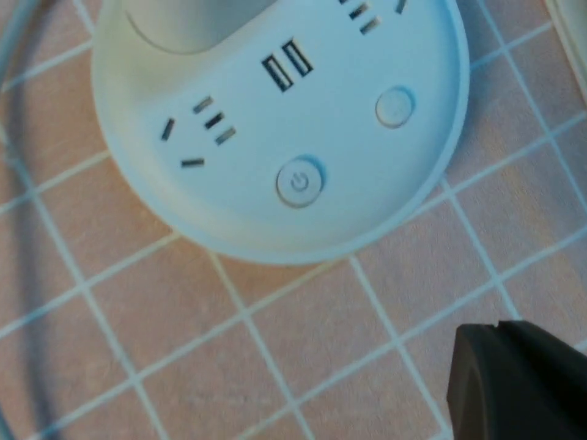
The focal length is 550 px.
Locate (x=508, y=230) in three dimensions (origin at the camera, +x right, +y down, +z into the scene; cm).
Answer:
(8.5, 0.4, 22.1)

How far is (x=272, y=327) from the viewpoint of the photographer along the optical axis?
209 mm

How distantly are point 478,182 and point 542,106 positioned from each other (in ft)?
0.134

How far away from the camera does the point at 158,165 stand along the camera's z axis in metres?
0.180

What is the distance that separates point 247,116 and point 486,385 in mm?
118

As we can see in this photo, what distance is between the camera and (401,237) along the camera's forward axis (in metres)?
0.216

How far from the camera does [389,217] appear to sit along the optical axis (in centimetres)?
18.8

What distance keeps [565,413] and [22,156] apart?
18.8 cm

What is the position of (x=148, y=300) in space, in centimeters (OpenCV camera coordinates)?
(-5.4, 3.0, 20.4)

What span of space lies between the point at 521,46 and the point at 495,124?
3.3 cm

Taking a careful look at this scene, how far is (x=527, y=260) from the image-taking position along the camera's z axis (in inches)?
8.70

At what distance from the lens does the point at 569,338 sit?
222 mm

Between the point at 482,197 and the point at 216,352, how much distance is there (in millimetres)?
120

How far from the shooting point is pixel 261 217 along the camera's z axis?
184 millimetres

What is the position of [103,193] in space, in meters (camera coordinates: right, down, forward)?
(-0.070, -0.010, 0.203)

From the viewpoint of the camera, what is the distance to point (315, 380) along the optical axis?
21.1 cm

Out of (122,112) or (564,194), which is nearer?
(122,112)

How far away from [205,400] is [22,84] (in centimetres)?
13.4

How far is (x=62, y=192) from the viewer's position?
0.201 meters

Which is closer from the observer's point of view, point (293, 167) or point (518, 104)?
point (293, 167)
